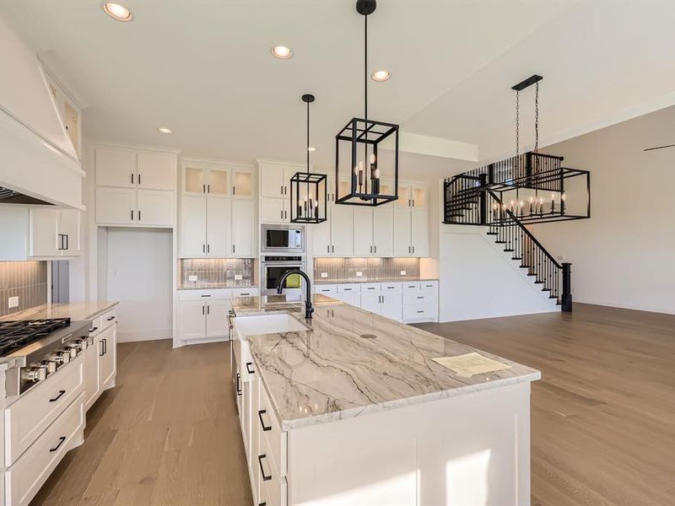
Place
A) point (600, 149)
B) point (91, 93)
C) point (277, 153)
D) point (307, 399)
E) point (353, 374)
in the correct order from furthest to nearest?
point (600, 149) > point (277, 153) > point (91, 93) > point (353, 374) > point (307, 399)

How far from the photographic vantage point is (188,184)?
514 cm

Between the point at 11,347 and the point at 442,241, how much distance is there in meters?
6.16

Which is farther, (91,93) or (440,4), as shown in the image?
(91,93)

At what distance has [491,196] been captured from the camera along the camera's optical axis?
6.83 meters

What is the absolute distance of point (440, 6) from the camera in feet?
6.75

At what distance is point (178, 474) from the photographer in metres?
2.07

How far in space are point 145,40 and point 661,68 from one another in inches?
175

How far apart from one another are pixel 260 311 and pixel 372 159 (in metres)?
1.53

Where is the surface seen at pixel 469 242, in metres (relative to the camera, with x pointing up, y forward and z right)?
(0.22, 6.68, 2.74)

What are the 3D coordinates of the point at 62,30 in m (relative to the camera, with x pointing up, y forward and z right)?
(1.55, 2.20, -1.92)

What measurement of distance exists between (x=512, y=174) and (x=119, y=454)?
9075 mm

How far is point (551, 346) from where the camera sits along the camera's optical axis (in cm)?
483

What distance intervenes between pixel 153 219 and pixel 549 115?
5478mm

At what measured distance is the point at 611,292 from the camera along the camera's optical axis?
823 centimetres

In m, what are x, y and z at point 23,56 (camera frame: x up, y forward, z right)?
(1.31, 2.10, -2.10)

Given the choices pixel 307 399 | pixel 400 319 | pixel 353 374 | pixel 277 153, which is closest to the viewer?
pixel 307 399

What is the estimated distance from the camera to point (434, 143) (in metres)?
4.73

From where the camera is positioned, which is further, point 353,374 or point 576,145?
point 576,145

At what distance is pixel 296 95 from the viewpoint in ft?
10.5

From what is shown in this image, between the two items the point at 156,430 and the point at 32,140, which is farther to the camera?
the point at 156,430

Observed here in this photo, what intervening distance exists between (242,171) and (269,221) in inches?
40.6

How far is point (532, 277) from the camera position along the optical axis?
7629mm
